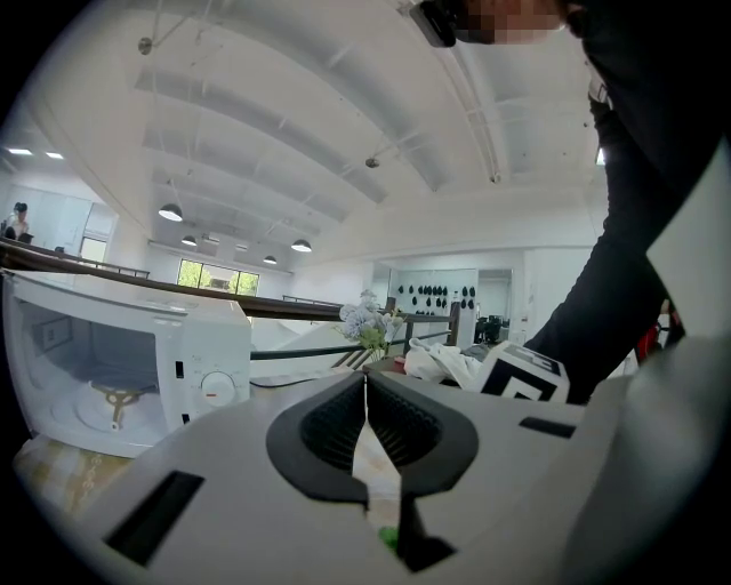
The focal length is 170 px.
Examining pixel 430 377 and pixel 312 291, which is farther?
pixel 312 291

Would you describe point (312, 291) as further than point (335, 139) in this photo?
Yes

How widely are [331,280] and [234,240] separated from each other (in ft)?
11.770

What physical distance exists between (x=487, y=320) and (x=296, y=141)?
5902mm

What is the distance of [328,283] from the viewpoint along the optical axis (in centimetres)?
527.3

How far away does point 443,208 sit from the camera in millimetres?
3046

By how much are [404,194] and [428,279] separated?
251.6cm

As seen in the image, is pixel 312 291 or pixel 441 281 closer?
pixel 441 281

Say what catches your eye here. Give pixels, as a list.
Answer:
- high ceiling (287, 104)

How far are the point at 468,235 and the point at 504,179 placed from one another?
1227 millimetres

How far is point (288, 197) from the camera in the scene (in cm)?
375.4

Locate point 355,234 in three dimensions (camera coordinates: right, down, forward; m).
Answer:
(-0.241, -1.507, 4.565)

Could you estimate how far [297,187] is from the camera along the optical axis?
3613 mm

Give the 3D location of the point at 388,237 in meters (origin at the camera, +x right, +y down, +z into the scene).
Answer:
(0.557, -1.220, 3.847)

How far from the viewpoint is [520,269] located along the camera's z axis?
125.48 inches

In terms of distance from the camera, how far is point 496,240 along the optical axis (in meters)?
2.376

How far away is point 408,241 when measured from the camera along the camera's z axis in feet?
11.513

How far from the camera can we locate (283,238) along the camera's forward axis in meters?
5.487
